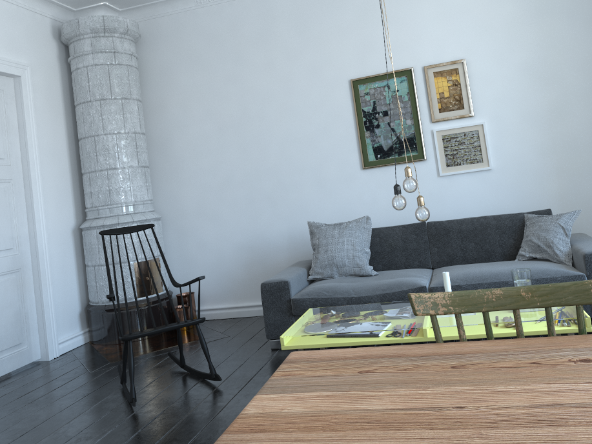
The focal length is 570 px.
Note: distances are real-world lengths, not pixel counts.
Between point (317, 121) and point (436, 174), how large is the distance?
45.4 inches

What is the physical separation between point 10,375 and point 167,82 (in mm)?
2844

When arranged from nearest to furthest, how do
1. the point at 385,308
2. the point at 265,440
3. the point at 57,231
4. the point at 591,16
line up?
1. the point at 265,440
2. the point at 591,16
3. the point at 57,231
4. the point at 385,308

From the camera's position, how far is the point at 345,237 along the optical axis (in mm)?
4494

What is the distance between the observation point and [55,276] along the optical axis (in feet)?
16.2

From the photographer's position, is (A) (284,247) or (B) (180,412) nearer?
(B) (180,412)

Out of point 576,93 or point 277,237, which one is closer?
point 576,93

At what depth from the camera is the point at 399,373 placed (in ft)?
3.77

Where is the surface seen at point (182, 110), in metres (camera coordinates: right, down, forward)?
(-1.11, -1.09, 5.46)

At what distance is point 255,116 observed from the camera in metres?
5.26

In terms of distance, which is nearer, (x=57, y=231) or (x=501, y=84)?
(x=501, y=84)

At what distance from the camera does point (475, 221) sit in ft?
14.7

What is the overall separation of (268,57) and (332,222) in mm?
1643

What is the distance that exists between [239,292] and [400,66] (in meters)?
2.55

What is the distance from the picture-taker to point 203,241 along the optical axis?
5.51 m

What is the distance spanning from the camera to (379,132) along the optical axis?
4974 mm

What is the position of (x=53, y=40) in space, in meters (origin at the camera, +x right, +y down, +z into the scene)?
(-2.25, -1.68, 5.12)

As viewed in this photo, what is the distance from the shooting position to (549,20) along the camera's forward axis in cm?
452

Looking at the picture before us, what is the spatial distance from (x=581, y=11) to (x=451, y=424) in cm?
459

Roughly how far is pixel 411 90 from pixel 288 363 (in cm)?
396

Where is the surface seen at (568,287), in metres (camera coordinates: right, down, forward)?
(0.60, 0.14, 1.27)

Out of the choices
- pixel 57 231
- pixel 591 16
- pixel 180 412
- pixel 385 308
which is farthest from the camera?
pixel 385 308

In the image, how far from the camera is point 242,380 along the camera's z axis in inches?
142
